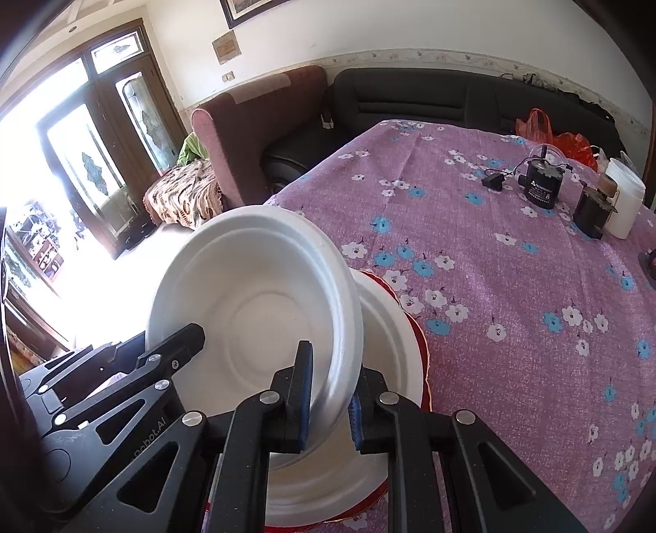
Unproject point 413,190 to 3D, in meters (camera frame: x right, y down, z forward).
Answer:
(0.125, -0.129, 0.319)

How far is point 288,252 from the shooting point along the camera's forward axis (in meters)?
0.13

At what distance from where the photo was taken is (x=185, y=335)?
5.12 inches

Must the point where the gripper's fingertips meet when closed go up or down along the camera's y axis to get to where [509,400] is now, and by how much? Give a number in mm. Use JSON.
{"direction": "down", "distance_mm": 53}

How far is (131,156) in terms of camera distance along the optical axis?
1.94 m

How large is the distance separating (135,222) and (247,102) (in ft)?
7.18

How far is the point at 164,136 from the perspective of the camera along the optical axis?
221.9 centimetres

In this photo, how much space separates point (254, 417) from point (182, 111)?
3490mm

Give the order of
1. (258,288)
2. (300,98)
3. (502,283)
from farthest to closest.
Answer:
1. (300,98)
2. (502,283)
3. (258,288)

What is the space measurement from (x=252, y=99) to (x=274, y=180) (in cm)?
48.0

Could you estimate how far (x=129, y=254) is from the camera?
80.64 inches

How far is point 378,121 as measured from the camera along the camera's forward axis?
119.6 centimetres

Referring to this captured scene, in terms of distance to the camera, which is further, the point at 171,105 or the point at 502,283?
the point at 171,105

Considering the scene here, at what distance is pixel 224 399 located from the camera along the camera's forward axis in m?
0.14

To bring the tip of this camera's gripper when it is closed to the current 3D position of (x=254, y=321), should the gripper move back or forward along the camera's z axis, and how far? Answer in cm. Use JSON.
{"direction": "forward", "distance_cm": 2.5}

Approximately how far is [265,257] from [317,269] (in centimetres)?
4.3

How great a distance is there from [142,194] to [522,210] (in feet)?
10.70

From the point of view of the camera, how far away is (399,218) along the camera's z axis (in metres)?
0.28

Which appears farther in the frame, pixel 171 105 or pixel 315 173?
pixel 171 105

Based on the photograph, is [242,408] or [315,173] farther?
[315,173]

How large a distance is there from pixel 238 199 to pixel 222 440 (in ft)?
4.61

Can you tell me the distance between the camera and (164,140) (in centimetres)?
224.9

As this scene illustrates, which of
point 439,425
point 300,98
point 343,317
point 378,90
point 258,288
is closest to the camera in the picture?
point 439,425

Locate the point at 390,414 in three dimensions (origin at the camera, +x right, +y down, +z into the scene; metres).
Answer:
(0.021, 0.041, 0.070)

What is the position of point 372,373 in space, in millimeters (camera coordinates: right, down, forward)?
(19, 36, 93)

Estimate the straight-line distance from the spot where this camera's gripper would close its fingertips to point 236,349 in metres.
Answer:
0.06

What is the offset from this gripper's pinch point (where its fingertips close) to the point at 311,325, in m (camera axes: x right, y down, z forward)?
(-0.008, -0.012, 0.011)
